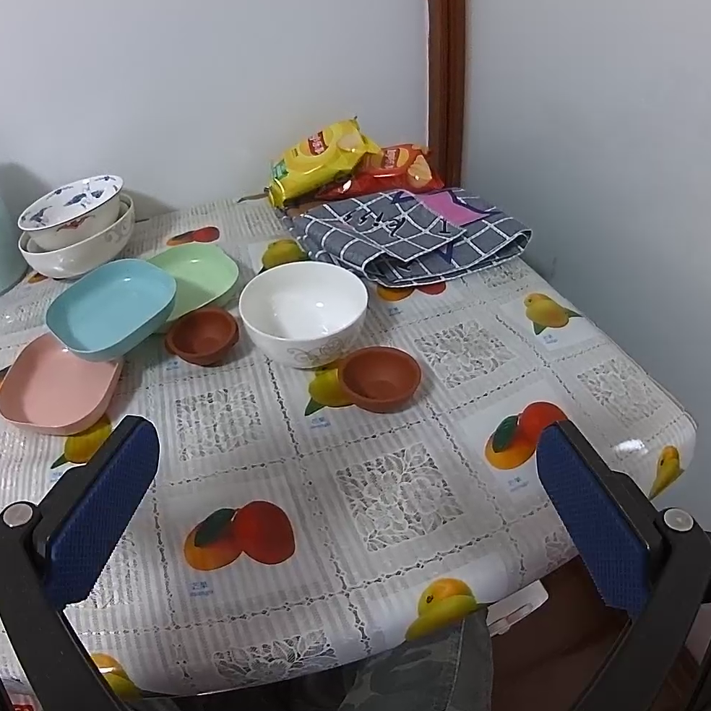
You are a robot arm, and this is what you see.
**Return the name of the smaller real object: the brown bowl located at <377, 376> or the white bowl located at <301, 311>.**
The brown bowl.

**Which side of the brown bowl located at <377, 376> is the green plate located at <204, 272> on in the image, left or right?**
Left.

